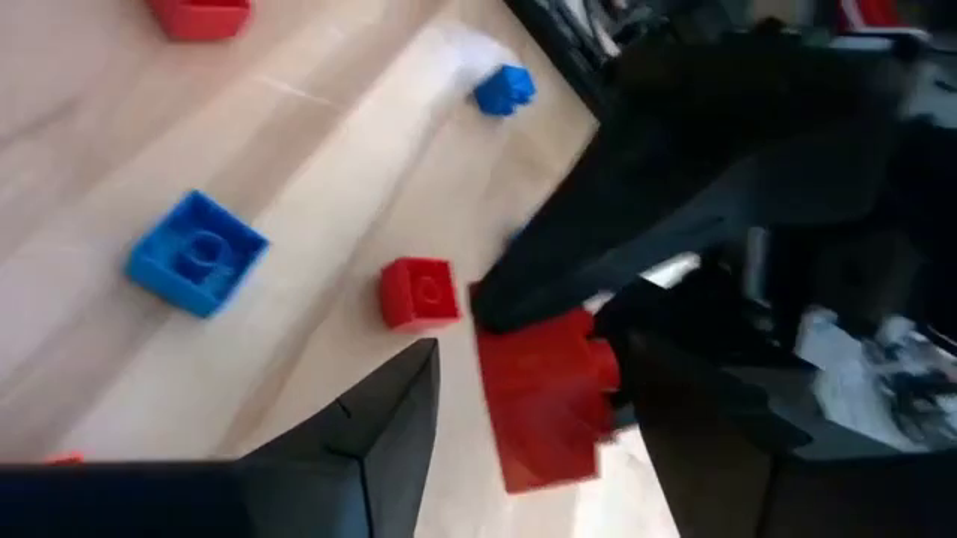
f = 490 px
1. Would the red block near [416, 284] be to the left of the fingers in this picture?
yep
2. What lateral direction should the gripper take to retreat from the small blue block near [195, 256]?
right
